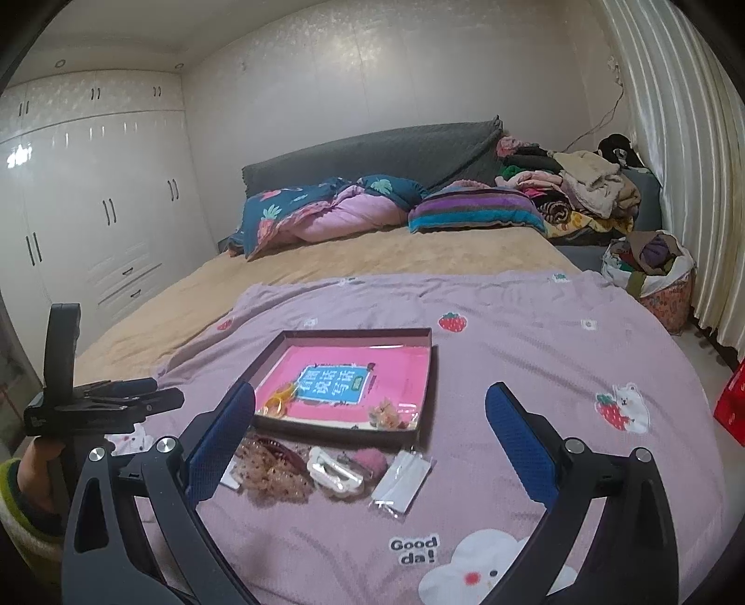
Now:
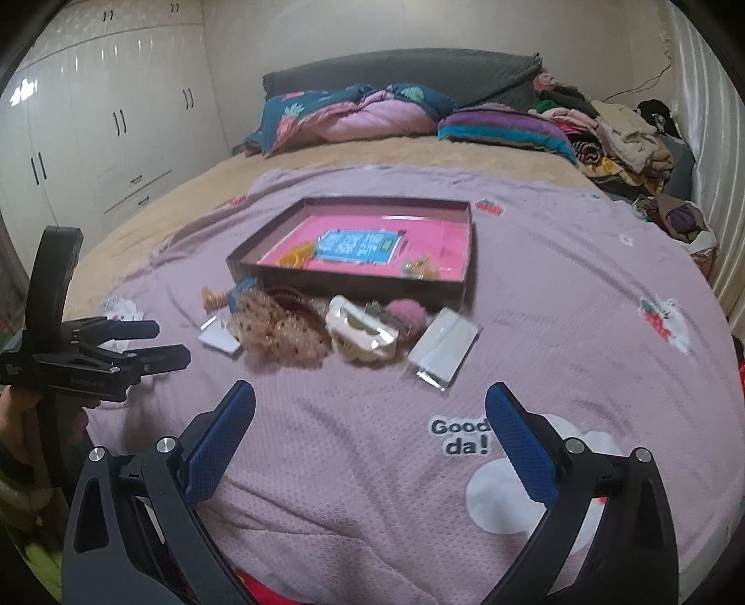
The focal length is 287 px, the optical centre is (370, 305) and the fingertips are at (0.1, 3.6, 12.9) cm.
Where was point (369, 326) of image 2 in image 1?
[341, 472]
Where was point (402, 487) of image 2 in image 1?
[370, 586]
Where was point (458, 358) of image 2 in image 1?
[413, 491]
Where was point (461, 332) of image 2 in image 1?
[415, 469]
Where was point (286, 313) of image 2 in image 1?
[276, 458]
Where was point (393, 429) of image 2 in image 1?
[363, 547]
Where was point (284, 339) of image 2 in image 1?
[277, 483]
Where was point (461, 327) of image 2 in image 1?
[416, 465]
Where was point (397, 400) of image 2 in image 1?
[366, 526]
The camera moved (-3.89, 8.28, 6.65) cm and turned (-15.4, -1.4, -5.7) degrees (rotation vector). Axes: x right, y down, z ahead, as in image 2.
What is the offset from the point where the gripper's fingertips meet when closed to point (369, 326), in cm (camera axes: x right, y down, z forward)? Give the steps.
Match in image 1: (341, 472)
Lens distortion: too large to triangulate
Depth ≈ 24.8 cm
Right of the camera = (x - centre x) * depth / focal length = (369 - 370) * 24.8 / 287 = -0.1 cm
Down from the camera = (y - centre y) * depth / focal length = (326 - 305) * 24.8 / 287 = 1.8 cm
From the fingertips = (right, down, depth) - fingertips = (-0.1, 1.8, 24.8) - (0.1, 3.6, 12.9) = (-0.2, -1.8, 11.9) cm
Between the fingers? no
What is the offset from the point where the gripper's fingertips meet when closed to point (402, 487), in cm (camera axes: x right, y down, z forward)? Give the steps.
Match in image 1: (370, 586)
Lens distortion: too large to triangulate
Depth ≈ 16.1 cm
Right of the camera ≈ 2.2 cm
Down from the camera ≈ 12.1 cm
From the fingertips = (right, down, depth) - fingertips = (2.2, 12.1, 16.1) - (0.1, 3.6, 12.9) = (2.1, 8.5, 3.2) cm
Between the fingers? no
